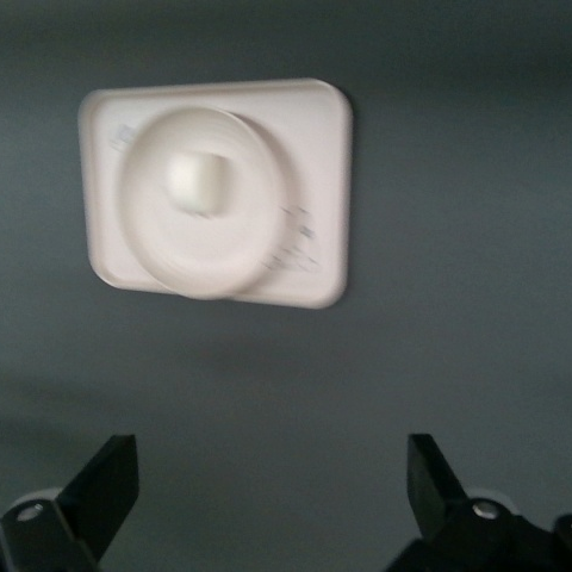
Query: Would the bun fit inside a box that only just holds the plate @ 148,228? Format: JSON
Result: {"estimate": "yes"}
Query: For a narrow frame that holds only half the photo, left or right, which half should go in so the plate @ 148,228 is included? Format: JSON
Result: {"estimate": "left"}
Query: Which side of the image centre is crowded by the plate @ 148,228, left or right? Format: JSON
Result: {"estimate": "left"}
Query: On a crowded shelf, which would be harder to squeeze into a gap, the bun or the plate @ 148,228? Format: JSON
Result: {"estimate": "the plate"}
